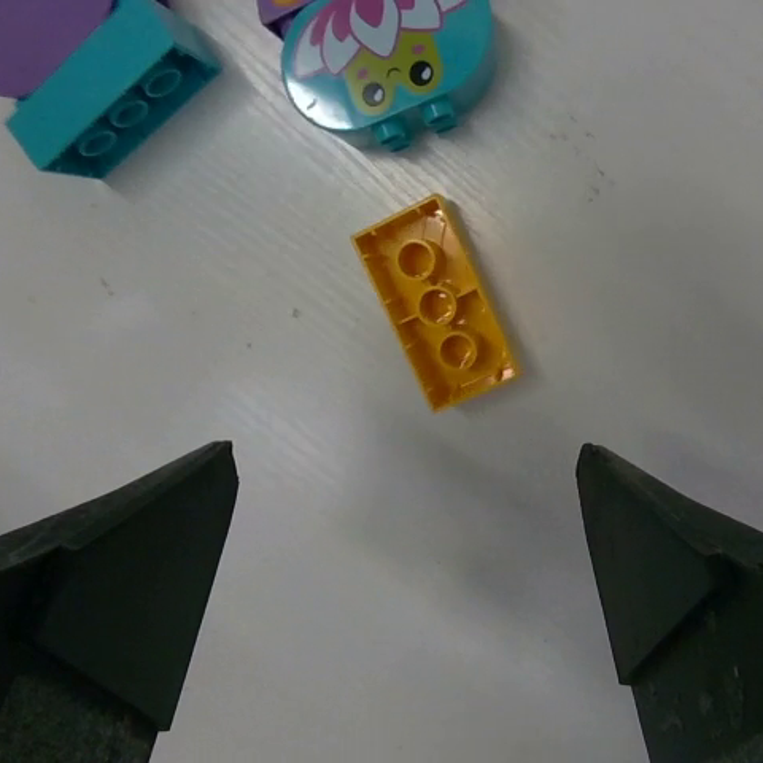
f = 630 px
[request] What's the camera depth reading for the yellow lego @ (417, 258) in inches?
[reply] 7.9 inches
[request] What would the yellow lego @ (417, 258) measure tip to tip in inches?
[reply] 2.5 inches
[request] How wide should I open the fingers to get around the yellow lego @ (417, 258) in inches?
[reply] 1.2 inches
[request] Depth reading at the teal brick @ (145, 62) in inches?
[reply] 7.4 inches
